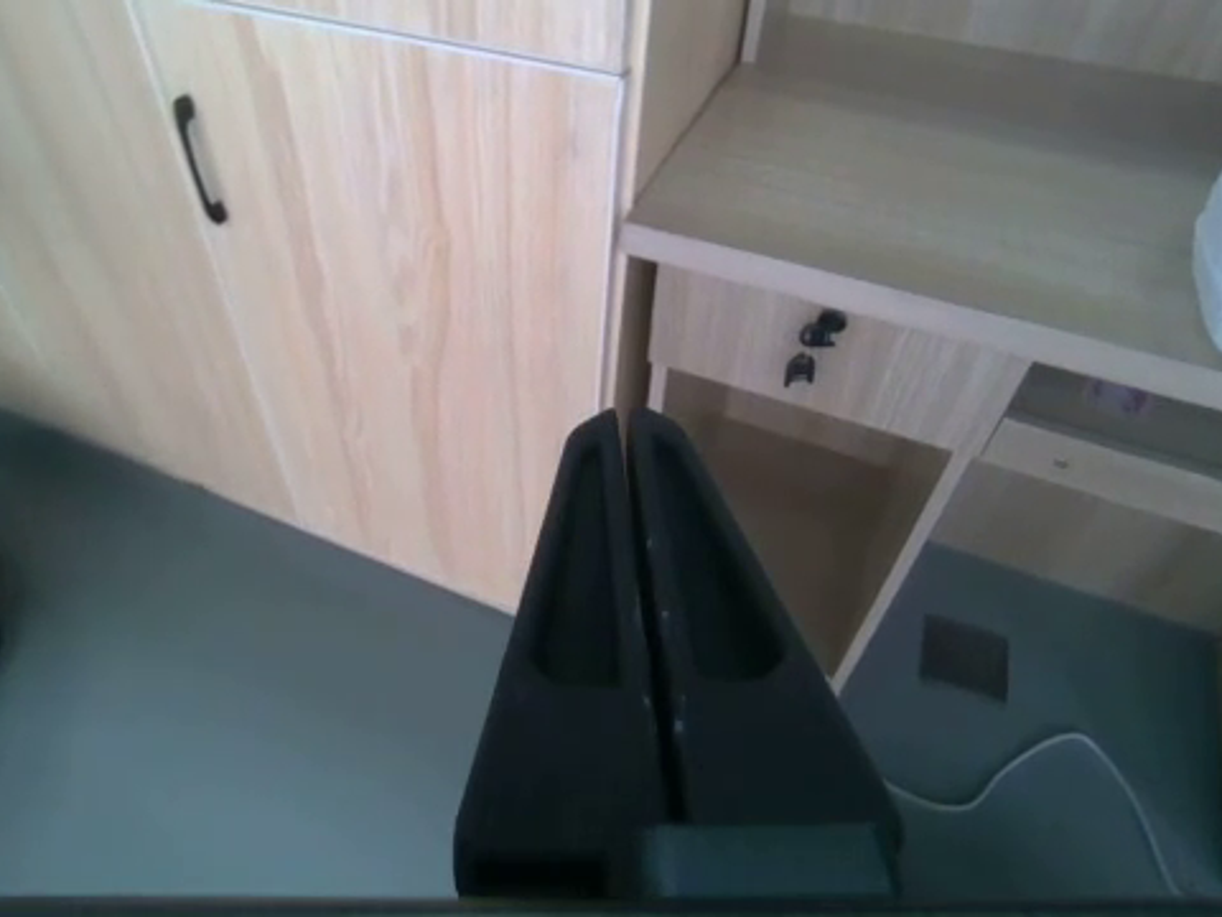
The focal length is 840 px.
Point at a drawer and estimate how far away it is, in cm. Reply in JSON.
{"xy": [910, 383], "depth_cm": 67.4}
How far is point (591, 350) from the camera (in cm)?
75.8
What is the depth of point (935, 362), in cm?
65.1
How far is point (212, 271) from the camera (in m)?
0.88
